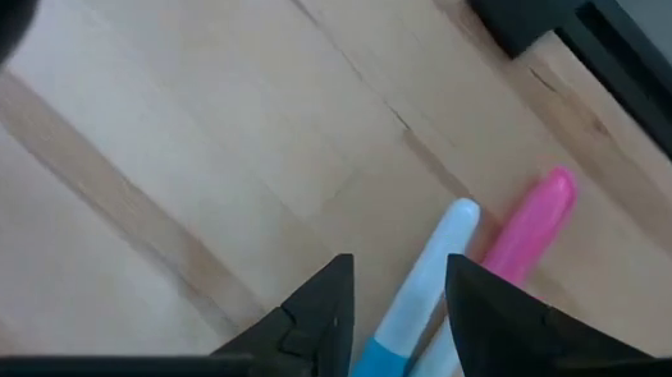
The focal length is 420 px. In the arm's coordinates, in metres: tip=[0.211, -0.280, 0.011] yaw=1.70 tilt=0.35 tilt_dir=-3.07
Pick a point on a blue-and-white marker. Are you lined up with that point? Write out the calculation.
Blue-and-white marker: pixel (402, 317)
Spot straight below the gripper: (395, 263)
Error right in the picture ≈ 0.002 m
Error up in the picture ≈ -0.015 m
Picture right, in the arm's axes = (cos(yaw), sin(yaw)) = (cos(1.70), sin(1.70)) = (-0.129, 0.992)
Picture up, in the arm's axes = (-sin(yaw), cos(yaw)) = (-0.992, -0.129)
Move = error right * picture right + error up * picture up = 0.002 * (-0.129, 0.992) + (-0.015) * (-0.992, -0.129) = (0.015, 0.004) m
New position = tip + move = (0.211, -0.280) + (0.015, 0.004) = (0.226, -0.276) m
Distance to move = sqrt(0.015^2 + 0.004^2) = 0.016 m
Lined up (within 0.02 m)? 0.016 < 0.02, so yes
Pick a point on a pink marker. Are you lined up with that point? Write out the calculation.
Pink marker: pixel (529, 225)
Spot straight below the gripper: (395, 263)
Error right in the picture ≈ 0.043 m
Error up in the picture ≈ 0.013 m
Picture right, in the arm's axes = (cos(yaw), sin(yaw)) = (cos(1.70), sin(1.70)) = (-0.129, 0.992)
Picture up, in the arm's axes = (-sin(yaw), cos(yaw)) = (-0.992, -0.129)
Move = error right * picture right + error up * picture up = 0.043 * (-0.129, 0.992) + 0.013 * (-0.992, -0.129) = (-0.018, 0.041) m
New position = tip + move = (0.211, -0.280) + (-0.018, 0.041) = (0.193, -0.239) m
Distance to move = sqrt((-0.018)^2 + 0.041^2) = 0.045 m
Lined up (within 0.02 m)? 0.045 >= 0.02, so no
